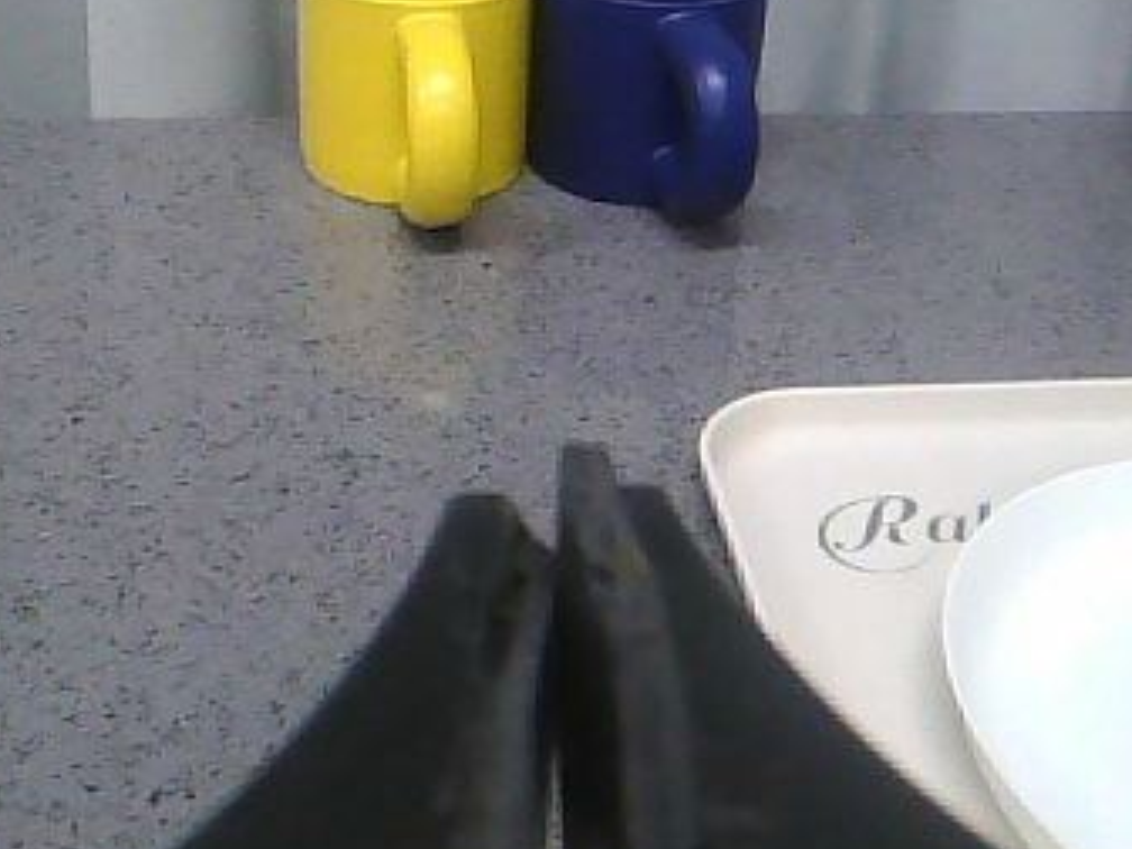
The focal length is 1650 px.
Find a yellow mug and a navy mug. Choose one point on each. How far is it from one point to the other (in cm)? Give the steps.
Yellow mug: pixel (416, 15), depth ≈ 57.5 cm
Navy mug: pixel (648, 28), depth ≈ 58.1 cm
Offset across the image ≈ 8.1 cm
Depth offset = 58.1 - 57.5 = 0.6 cm
Distance = √(offset across the image² + depth offset²) = √(8.1² + 0.6²) = 8.1 cm
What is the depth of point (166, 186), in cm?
61.9
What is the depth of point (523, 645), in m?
0.100
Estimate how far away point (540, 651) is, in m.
0.106
